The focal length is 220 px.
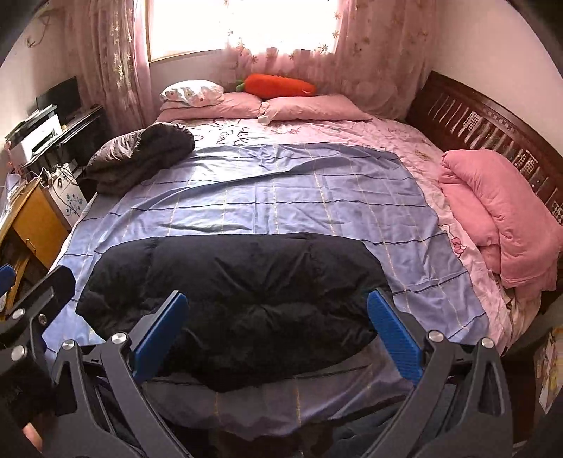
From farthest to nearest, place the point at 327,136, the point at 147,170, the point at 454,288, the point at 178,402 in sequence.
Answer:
the point at 327,136 > the point at 147,170 > the point at 454,288 > the point at 178,402

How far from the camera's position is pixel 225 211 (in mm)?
668

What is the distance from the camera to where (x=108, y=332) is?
0.911ft

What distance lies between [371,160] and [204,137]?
2.837 feet

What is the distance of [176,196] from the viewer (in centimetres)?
68.8

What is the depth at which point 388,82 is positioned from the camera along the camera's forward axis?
1.358 metres

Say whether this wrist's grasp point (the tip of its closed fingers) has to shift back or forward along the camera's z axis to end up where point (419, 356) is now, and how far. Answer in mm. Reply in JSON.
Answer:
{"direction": "back", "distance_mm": 69}

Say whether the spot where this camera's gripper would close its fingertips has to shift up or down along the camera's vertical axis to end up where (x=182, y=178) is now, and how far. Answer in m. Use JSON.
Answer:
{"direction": "up", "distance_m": 0.238}

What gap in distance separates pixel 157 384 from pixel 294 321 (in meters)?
0.329

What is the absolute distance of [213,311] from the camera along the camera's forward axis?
12.90 inches

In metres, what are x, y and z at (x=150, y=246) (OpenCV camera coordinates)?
(-0.261, 0.033, 0.385)

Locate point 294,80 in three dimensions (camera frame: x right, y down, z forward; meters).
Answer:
(0.118, -1.137, 1.365)

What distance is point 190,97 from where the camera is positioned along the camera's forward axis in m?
1.125

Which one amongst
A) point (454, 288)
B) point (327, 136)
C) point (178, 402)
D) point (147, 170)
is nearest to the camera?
point (178, 402)

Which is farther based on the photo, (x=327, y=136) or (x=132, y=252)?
(x=327, y=136)

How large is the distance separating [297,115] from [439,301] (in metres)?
1.232

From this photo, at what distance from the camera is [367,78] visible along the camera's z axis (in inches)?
53.67

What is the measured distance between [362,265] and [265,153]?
27.07 inches

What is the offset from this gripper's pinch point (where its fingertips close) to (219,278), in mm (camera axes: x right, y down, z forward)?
(-103, 46, 226)

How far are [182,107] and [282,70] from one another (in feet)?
2.683

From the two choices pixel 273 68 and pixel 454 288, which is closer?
pixel 454 288

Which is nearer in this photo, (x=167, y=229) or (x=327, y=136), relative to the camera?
(x=167, y=229)

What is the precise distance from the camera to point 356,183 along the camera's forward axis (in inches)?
31.83

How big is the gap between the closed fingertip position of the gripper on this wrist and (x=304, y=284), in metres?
0.268

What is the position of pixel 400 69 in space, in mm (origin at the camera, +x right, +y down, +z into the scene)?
(1034, -1364, 1238)

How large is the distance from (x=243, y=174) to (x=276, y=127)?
1.711 ft

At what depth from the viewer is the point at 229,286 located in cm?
35.4
